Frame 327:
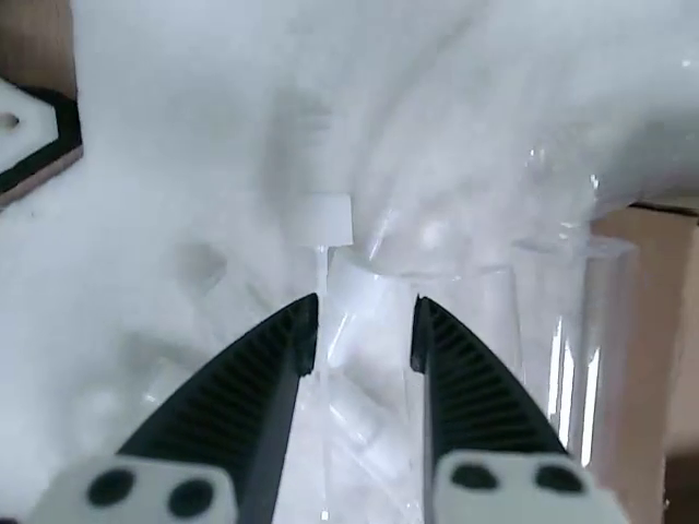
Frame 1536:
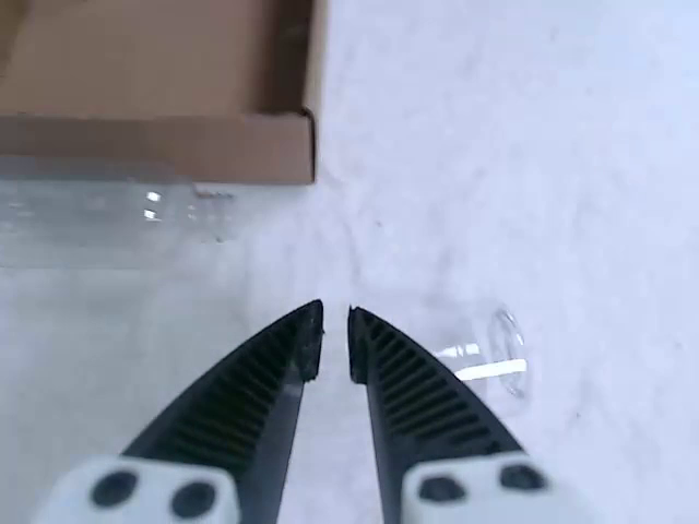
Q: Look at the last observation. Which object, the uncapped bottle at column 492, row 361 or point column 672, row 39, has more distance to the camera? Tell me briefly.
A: That's point column 672, row 39.
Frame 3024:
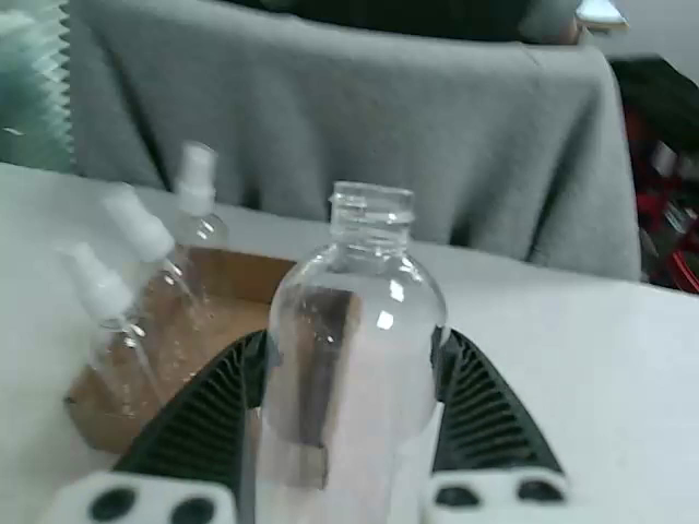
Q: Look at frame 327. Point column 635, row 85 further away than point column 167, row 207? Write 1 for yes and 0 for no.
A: 1
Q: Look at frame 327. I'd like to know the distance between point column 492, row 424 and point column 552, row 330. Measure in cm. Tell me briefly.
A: approx 15.1 cm
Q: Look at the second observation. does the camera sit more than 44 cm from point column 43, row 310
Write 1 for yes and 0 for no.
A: 0
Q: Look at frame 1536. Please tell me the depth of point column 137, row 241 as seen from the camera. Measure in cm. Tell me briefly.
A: 21.9 cm or so.
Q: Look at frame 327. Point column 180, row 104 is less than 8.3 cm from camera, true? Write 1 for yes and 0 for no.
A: 0
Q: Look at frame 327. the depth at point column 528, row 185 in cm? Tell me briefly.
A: I'd estimate 21.4 cm.
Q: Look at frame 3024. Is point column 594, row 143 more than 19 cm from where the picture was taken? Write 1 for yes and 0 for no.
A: 1
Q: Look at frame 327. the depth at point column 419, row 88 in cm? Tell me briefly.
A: Roughly 19.8 cm from the viewpoint.
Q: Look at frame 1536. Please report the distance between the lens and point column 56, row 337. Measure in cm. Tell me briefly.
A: The depth is 20.3 cm.
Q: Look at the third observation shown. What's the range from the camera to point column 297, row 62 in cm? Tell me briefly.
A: I'd say 40.9 cm.
